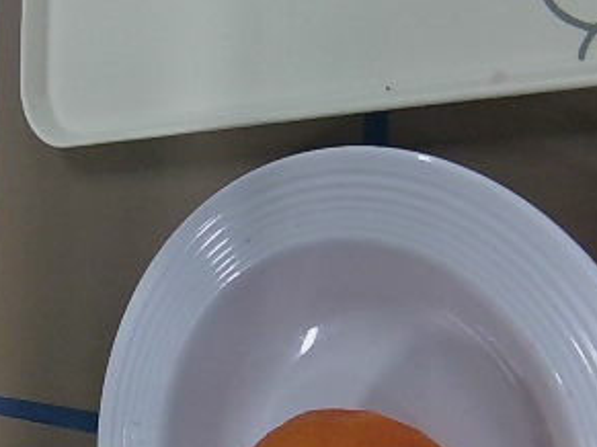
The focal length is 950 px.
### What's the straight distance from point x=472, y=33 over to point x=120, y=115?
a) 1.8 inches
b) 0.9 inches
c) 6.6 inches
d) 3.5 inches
c) 6.6 inches

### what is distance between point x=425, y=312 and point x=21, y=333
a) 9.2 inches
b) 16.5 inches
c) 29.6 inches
a) 9.2 inches

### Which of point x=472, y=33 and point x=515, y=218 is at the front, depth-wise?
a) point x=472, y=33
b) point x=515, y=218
b) point x=515, y=218

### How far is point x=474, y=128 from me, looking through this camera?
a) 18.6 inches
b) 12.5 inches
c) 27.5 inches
b) 12.5 inches

